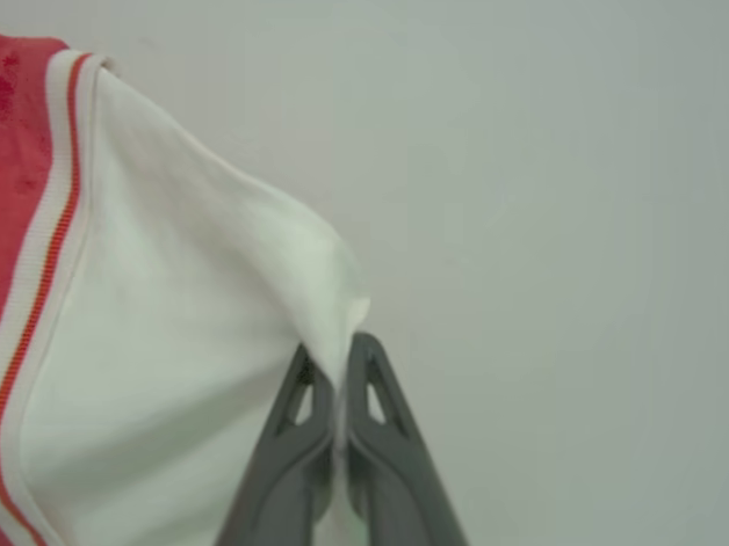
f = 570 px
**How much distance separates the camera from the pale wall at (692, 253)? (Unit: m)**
Roughly 0.193 m

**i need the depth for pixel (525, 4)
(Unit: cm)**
Roughly 17.3 cm

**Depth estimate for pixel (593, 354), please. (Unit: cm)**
Roughly 25.9 cm

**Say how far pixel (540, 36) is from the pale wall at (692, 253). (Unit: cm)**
Roughly 8.7 cm

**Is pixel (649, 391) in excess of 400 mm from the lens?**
No

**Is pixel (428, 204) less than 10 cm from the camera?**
No

